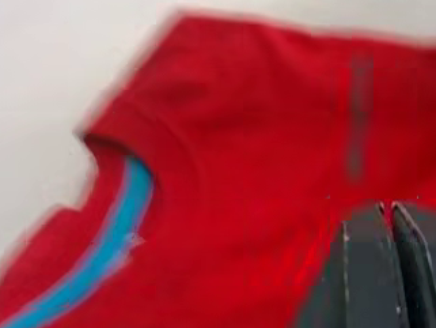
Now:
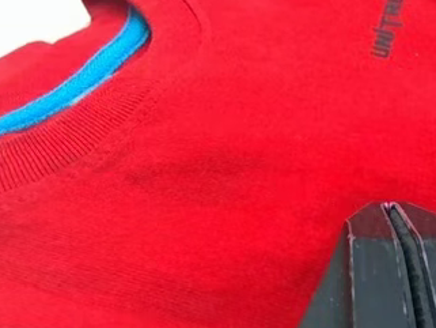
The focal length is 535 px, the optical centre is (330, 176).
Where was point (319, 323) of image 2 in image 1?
on the gripper
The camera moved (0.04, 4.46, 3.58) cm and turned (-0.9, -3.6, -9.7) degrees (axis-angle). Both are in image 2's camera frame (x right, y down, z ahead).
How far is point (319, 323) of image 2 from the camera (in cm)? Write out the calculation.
Same point in image 1: it moves with the camera, so can't triangulate
Estimated depth: about 6.4 cm
